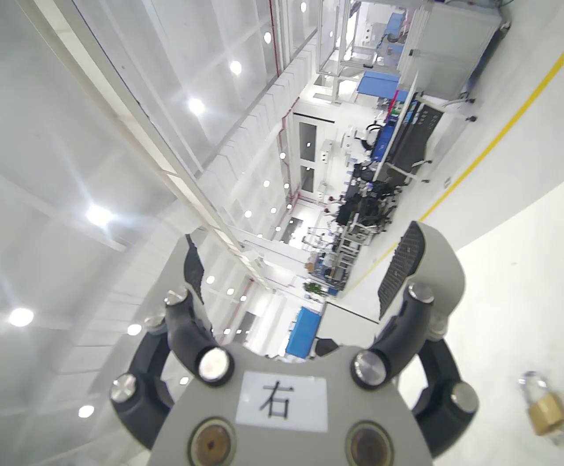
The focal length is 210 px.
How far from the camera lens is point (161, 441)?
0.058 m

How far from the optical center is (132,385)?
7.3cm

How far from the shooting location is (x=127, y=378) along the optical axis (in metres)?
0.076

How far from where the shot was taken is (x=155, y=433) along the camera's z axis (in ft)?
0.204
